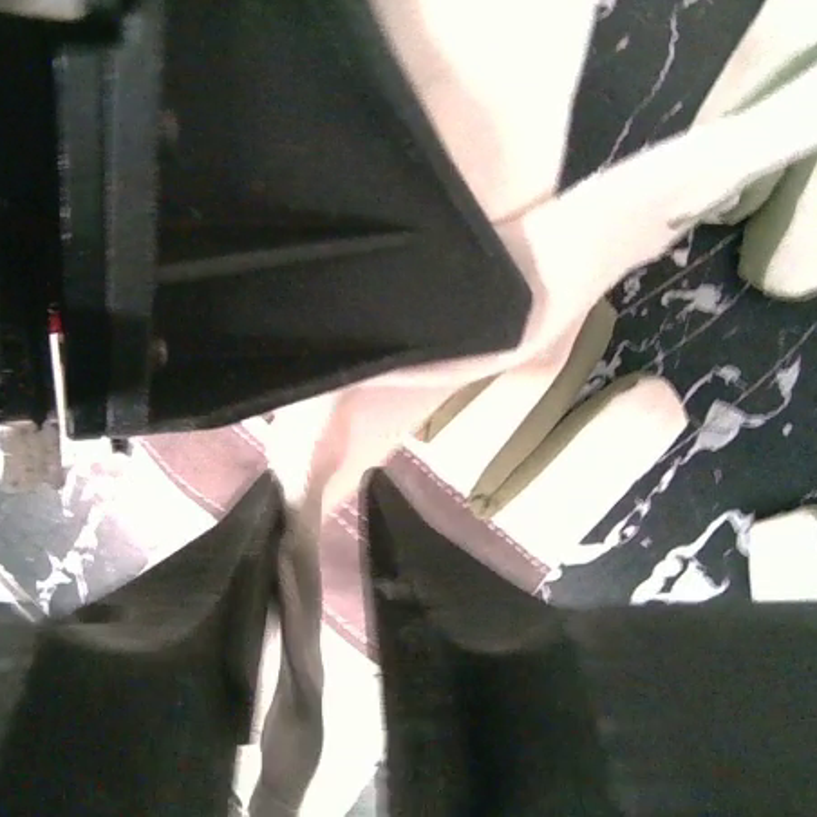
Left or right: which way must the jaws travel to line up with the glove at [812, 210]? right
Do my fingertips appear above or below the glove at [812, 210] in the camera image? Below.
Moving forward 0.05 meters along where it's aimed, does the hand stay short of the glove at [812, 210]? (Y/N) Y.
